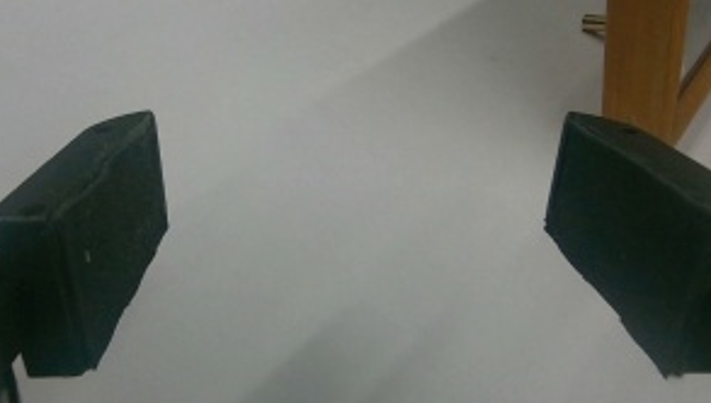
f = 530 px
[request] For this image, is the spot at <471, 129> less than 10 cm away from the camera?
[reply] no
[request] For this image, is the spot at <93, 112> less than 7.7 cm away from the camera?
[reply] no
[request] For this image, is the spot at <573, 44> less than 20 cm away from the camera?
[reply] no
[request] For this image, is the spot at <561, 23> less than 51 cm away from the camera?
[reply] yes
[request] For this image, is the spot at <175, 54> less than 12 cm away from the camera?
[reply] no
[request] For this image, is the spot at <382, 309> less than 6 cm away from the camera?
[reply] no
